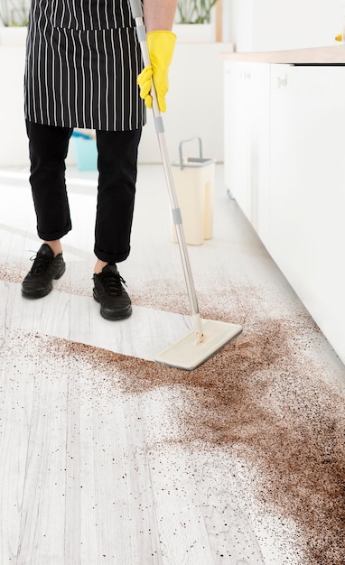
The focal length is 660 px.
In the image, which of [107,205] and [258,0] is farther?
[258,0]

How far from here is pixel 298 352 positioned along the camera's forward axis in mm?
1666

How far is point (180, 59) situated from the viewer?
420 cm

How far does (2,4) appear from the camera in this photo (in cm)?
442

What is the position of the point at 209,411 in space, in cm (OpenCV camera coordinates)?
(8, 27, 140)

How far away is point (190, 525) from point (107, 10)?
51.5 inches

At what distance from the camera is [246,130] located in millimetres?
2510

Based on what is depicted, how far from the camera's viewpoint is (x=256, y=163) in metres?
2.31

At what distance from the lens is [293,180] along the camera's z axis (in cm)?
177

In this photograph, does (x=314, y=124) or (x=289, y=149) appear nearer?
(x=314, y=124)

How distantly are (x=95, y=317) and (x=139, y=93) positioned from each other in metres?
0.64

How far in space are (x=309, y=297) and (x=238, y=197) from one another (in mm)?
1163

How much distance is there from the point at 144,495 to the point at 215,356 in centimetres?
55

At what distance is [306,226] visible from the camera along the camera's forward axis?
5.44 ft

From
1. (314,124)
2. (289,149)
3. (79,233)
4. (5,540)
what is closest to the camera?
(5,540)

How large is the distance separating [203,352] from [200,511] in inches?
21.7

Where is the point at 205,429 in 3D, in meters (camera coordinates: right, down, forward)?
(0.07, 0.30, 1.34)

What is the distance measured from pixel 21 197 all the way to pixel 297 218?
206cm

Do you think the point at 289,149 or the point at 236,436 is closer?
the point at 236,436

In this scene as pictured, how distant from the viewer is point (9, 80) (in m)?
4.23

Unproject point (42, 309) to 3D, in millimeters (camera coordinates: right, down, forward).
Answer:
(-387, 80, 1974)

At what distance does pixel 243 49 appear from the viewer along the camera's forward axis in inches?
147

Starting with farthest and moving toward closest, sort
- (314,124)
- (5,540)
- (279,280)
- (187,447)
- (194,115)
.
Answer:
1. (194,115)
2. (279,280)
3. (314,124)
4. (187,447)
5. (5,540)
